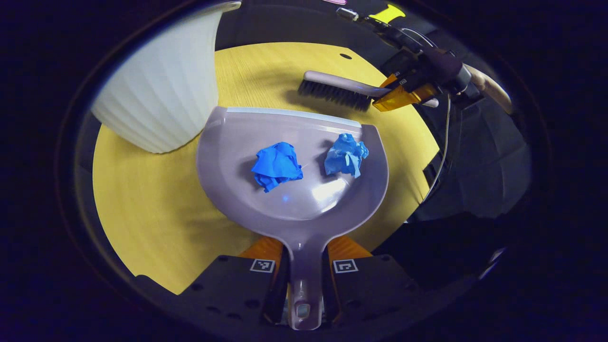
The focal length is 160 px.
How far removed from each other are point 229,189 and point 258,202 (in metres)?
0.032

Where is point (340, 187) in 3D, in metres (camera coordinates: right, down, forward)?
(0.039, 0.016, 0.158)

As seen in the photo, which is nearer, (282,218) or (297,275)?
(297,275)

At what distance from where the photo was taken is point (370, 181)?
0.495 feet

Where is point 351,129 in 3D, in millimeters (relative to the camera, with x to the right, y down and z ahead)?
(55, -59, 165)

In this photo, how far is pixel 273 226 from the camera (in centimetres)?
12.4

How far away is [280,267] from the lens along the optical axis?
76 millimetres

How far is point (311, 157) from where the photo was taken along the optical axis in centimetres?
15.7

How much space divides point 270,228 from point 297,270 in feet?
0.151

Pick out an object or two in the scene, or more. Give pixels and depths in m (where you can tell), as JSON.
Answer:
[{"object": "dark blue paper wad", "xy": [277, 165]}, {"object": "dustpan", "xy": [294, 190], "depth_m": 0.149}, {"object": "yellow table", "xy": [147, 209]}, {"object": "white ribbed garbage bin", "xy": [164, 90]}, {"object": "lighter blue paper wad", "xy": [346, 155]}]

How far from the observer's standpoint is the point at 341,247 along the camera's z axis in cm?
9.7

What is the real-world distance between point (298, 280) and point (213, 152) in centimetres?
15.0

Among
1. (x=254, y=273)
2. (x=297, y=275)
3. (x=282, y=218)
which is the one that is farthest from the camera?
(x=282, y=218)

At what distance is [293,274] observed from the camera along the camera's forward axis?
9.2 cm

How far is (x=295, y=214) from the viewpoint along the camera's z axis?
144 millimetres

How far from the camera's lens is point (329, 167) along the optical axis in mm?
153

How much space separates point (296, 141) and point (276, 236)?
0.105 metres

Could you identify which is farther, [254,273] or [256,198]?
[256,198]
